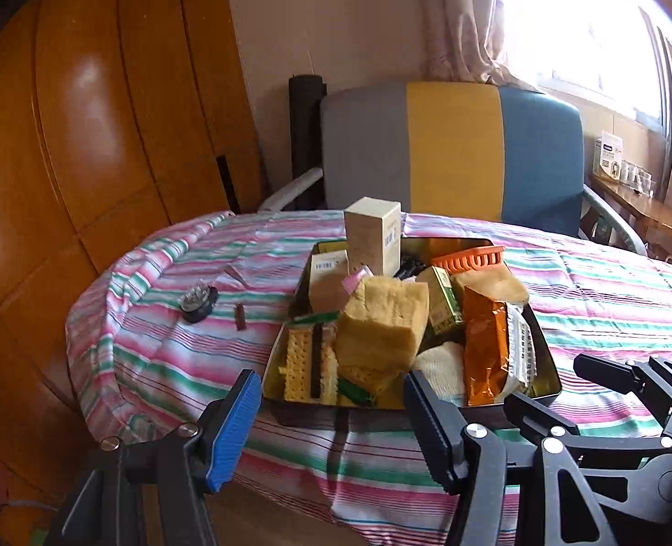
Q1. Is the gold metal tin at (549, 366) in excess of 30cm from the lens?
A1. no

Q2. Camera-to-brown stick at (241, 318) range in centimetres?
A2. 38.9

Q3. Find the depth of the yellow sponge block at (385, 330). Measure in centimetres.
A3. 21.9

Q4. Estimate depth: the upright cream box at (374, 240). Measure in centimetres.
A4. 31.5

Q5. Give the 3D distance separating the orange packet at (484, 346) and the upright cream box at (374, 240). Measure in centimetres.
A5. 16.6

